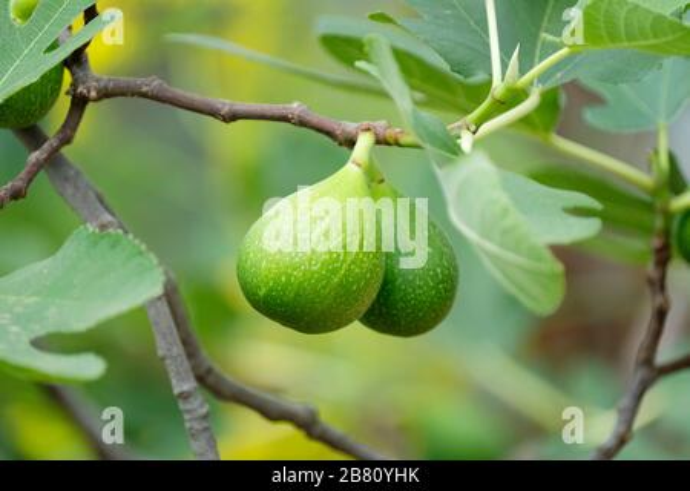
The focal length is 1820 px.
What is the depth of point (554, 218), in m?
0.46
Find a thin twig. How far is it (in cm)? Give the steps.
Position in the image: (181, 324)
Edge pixels: (19, 131), (353, 456)
Apparent size = sqrt((353 - 19)^2 + (456 - 131)^2) = 466 px
Actual size: about 15.3 cm
Depth = focal length * actual size / apparent size = 1820 * 15.3 / 466 = 59.8 cm
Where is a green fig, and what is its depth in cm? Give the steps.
Position in the image: (313, 255)
Edge pixels: (282, 324), (367, 134)
Apparent size = sqrt((367 - 282)^2 + (324 - 134)^2) = 208 px
Actual size: about 5.8 cm
Depth = focal length * actual size / apparent size = 1820 * 5.8 / 208 = 50.8 cm
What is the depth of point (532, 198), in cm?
46.9
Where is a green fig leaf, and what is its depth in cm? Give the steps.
Position in the image: (276, 63)
Edge pixels: (166, 36), (382, 92)
Apparent size = sqrt((382 - 166)^2 + (92 - 36)^2) = 223 px
Actual size: about 7.9 cm
Depth = focal length * actual size / apparent size = 1820 * 7.9 / 223 = 64.5 cm
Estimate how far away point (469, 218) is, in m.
0.45
